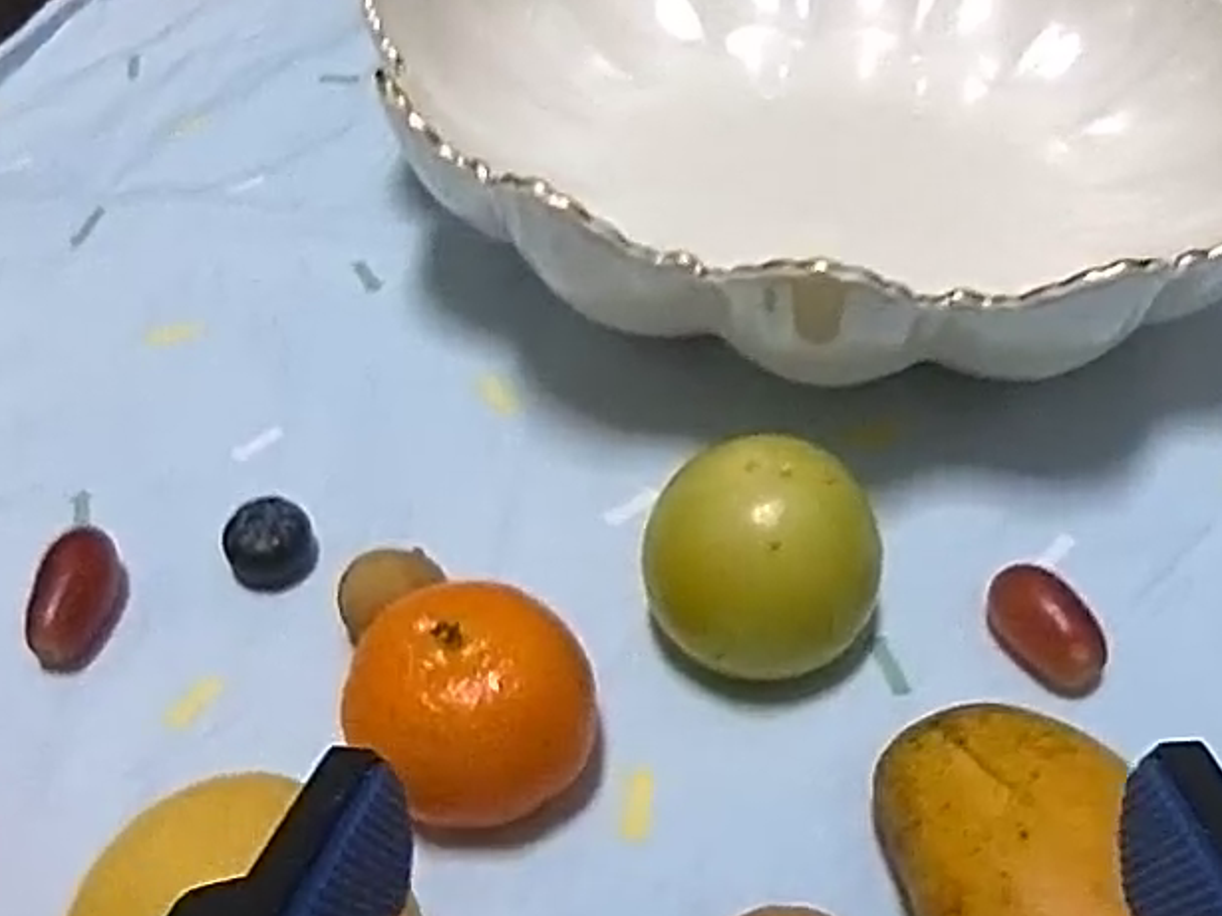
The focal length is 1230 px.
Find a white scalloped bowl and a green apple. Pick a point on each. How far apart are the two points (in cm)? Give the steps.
White scalloped bowl: pixel (861, 120), depth ≈ 41.1 cm
Green apple: pixel (762, 533), depth ≈ 22.9 cm
Difference across the image ≈ 13.1 cm
Depth difference = 41.1 − 22.9 = 18.2 cm
Total distance = √(difference across the image² + depth difference²) = √(13.1² + 18.2²) = 22.4 cm
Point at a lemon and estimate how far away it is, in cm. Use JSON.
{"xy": [209, 827], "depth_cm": 16.4}
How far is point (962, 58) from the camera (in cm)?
43.1
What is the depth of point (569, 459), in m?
0.293
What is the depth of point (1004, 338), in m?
0.265
